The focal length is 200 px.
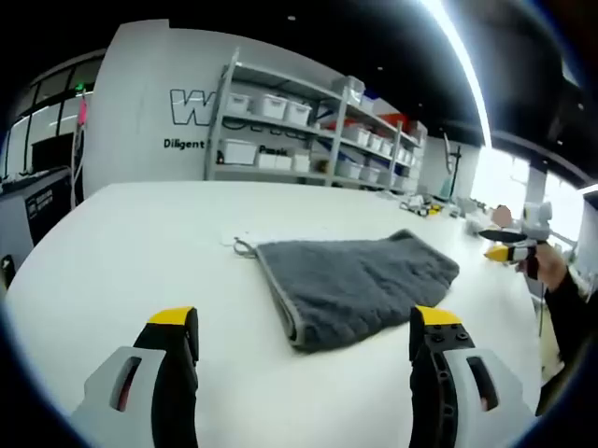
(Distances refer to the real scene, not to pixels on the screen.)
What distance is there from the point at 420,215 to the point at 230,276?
1035 millimetres

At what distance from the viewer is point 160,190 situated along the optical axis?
0.564m

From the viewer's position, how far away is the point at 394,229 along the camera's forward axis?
23.80 inches

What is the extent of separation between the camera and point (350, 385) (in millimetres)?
124

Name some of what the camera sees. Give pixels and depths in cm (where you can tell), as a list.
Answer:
- little loop tag (243, 247): 32.6 cm
- white table (121, 243)
- towel (350, 285): 23.2 cm

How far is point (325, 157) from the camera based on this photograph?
314.7cm

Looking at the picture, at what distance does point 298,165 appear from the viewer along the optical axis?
2.606 meters

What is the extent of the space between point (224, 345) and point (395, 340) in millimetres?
181

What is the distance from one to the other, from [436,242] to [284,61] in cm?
298.6

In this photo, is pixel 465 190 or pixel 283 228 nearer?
pixel 283 228

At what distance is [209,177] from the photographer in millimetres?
1797

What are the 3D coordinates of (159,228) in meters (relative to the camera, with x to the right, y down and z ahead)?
(-0.285, 0.009, 0.321)

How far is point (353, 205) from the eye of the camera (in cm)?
83.1

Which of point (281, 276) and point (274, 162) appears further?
point (274, 162)

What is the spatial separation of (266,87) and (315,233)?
2.559 meters

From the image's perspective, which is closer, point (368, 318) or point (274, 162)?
point (368, 318)

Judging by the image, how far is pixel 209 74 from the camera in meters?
1.740

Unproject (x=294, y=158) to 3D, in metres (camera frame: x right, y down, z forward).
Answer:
(-0.103, -0.872, 2.555)
